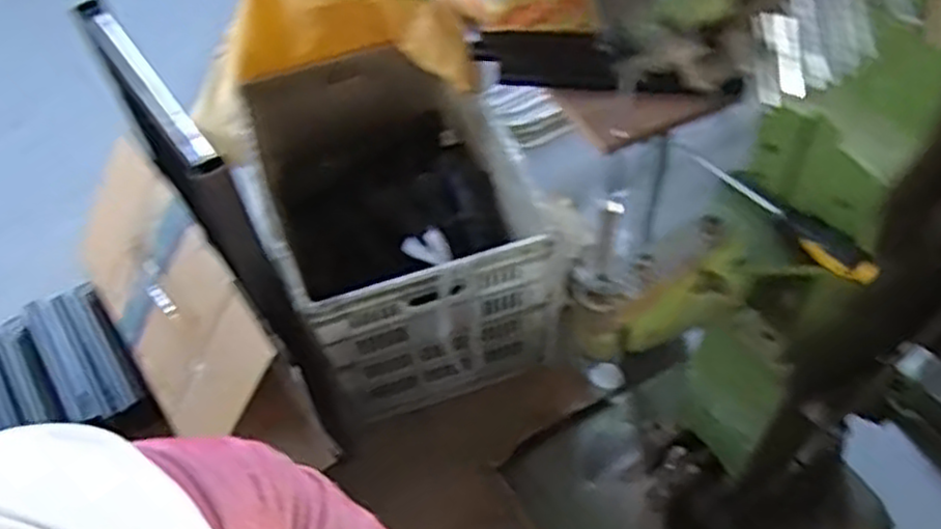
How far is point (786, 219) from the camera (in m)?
0.77
